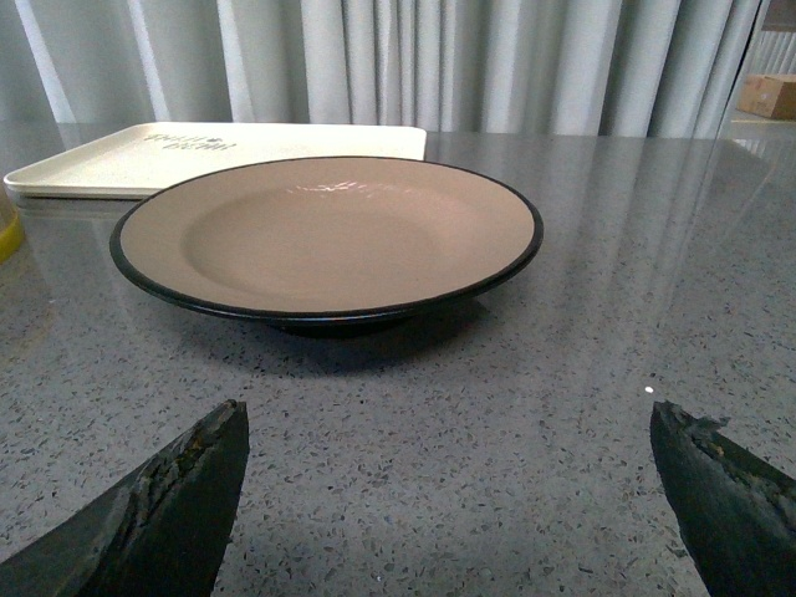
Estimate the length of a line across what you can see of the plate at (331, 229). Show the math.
True size ≈ 19.9 cm
Edge pixels: (110, 246), (539, 246)
Apparent size = 539 - 110 = 429 px
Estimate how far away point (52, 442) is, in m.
0.188
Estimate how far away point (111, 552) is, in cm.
6.1
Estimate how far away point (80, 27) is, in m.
0.681
